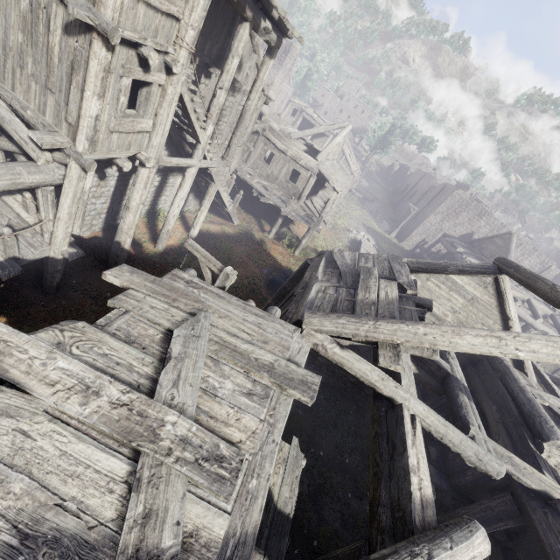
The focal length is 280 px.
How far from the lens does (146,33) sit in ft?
21.4

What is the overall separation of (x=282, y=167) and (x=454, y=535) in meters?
20.5

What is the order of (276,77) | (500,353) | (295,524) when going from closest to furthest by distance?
1. (500,353)
2. (295,524)
3. (276,77)

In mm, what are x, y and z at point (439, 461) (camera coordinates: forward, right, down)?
(8461, 4825, 5486)

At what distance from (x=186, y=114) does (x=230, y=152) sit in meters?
3.62

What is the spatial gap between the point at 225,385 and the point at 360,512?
29.5 ft

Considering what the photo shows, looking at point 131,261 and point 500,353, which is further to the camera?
point 131,261

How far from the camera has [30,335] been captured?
322 centimetres

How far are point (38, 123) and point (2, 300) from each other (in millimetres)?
5043

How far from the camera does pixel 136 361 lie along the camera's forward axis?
3475 millimetres

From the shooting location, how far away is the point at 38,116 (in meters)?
6.96

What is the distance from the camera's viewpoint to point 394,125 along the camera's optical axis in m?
63.3

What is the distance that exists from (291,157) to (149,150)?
42.7 ft

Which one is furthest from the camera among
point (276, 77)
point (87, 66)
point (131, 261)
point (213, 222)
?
point (276, 77)

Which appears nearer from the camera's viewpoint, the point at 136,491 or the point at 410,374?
the point at 136,491

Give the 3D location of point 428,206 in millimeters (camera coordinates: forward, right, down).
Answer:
(38906, 20608, -10274)

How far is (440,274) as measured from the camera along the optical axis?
9031 mm

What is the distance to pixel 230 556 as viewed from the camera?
241cm

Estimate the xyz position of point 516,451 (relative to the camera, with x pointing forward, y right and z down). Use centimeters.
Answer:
(691, 584, 422)

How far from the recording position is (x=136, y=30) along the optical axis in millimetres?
6281

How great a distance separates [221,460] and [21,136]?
858cm

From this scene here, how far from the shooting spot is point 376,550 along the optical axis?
3736 millimetres

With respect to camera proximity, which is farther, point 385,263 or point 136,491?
point 385,263
